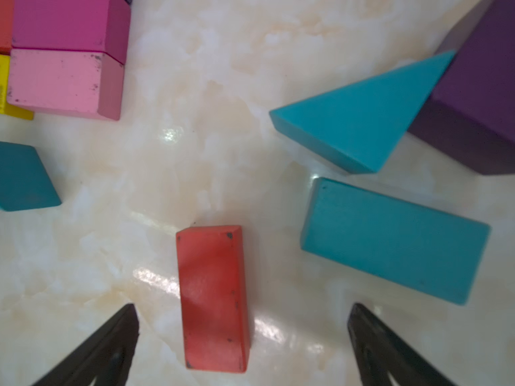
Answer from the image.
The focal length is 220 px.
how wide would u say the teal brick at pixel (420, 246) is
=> Around 0.029m.
